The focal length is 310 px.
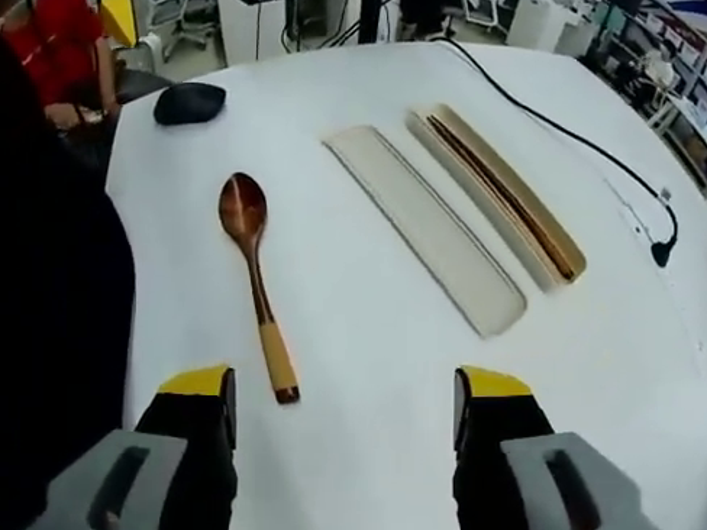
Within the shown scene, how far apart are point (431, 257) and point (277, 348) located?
13.4cm

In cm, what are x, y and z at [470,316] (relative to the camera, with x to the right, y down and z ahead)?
(8.6, 3.9, 21.5)

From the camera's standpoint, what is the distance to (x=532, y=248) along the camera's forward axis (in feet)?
0.765

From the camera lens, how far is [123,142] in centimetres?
28.0

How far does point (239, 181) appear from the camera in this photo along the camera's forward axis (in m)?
0.237

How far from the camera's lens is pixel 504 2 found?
2.165 metres

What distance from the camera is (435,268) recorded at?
9.19 inches

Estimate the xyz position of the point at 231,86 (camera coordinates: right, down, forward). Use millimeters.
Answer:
(-165, -240, 340)

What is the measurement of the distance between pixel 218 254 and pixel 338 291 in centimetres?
9.9

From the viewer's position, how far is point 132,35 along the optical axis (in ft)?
0.363

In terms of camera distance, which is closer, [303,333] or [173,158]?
[303,333]

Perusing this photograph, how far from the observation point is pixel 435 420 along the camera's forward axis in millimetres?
181

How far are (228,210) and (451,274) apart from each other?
0.184 m

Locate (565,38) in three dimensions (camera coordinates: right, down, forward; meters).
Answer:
(2.583, -2.552, 2.186)

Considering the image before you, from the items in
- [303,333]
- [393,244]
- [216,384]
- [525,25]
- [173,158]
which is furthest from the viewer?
[525,25]

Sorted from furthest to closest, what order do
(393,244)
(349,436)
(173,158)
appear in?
(173,158), (393,244), (349,436)

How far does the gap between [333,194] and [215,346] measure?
0.520 ft

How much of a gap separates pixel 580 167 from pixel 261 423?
0.464 metres

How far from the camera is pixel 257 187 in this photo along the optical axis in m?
0.241

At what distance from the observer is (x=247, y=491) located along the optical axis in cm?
14.8

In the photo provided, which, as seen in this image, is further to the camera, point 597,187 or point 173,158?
point 597,187

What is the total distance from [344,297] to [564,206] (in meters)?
0.267
